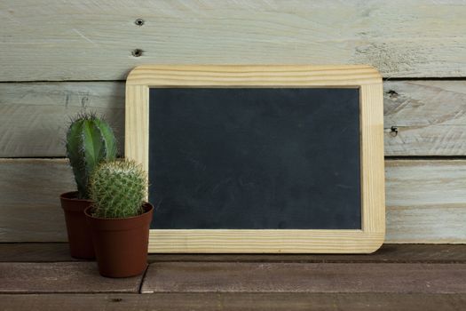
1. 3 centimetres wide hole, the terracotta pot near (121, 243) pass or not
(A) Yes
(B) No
B
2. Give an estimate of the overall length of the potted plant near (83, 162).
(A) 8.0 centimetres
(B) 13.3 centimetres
B
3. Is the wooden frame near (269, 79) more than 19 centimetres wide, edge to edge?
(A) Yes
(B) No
A
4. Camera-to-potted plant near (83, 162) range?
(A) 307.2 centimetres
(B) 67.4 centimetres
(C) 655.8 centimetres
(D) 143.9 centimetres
B
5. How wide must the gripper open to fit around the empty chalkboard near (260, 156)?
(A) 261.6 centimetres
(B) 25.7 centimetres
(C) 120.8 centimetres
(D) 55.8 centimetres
B
